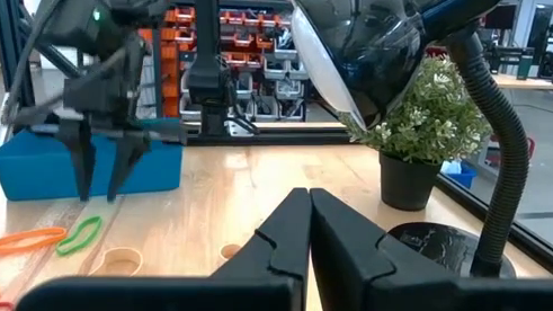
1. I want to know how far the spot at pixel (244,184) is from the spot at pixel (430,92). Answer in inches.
11.8in.
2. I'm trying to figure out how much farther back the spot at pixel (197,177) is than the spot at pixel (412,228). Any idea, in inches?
7.2in.
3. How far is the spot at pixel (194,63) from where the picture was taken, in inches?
27.1in.
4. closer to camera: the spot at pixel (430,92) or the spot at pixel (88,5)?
The spot at pixel (88,5).
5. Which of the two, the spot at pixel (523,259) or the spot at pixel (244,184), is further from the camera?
The spot at pixel (244,184).
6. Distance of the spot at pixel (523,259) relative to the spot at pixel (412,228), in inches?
5.1in.
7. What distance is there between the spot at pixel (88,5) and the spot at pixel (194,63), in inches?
13.1in.
